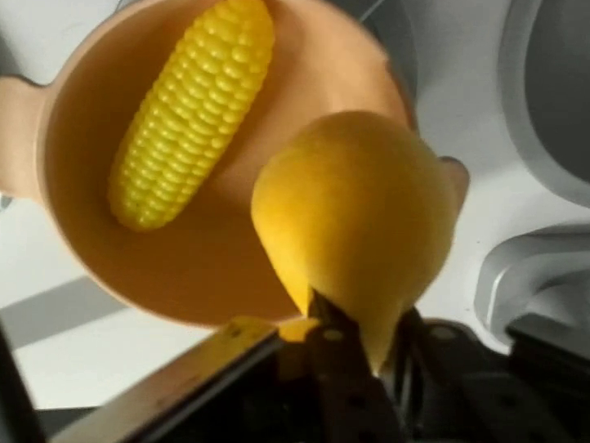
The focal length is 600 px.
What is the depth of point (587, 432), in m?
0.111
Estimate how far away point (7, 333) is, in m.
0.313
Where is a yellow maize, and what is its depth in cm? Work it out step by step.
Position in the image: (198, 100)
Endpoints: (152, 88), (233, 136)
Size in the image = √((233 - 152)² + (136 - 88)²) = 94 px
True size ≈ 3.0 cm
Distance = focal length × true size / size in the image = 600 × 3.0 / 94 = 19.1 cm
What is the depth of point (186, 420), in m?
0.099
